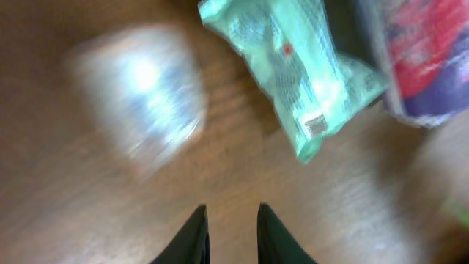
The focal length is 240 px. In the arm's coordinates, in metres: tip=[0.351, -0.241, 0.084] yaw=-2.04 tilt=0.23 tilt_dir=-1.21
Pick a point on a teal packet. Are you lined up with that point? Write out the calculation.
Teal packet: at (319, 85)
Where the gripper would land: (215, 141)
Offset right in the image ≈ 0.057 m
Offset up in the image ≈ 0.047 m
Image right, in the arm's axes = (cos(yaw), sin(yaw)) = (cos(-2.04), sin(-2.04)) = (-0.452, -0.892)
Image up, in the arm's axes = (-sin(yaw), cos(yaw)) = (0.892, -0.452)
Move = offset right * image right + offset up * image up = 0.057 * (-0.452, -0.892) + 0.047 * (0.892, -0.452) = (0.016, -0.072) m
Target = tip + move = (0.351, -0.241) + (0.016, -0.072) = (0.367, -0.313) m
Distance to move = sqrt(0.016^2 + (-0.072)^2) = 0.074 m
Lined up (within 0.02 m)? 0.074 >= 0.02, so no
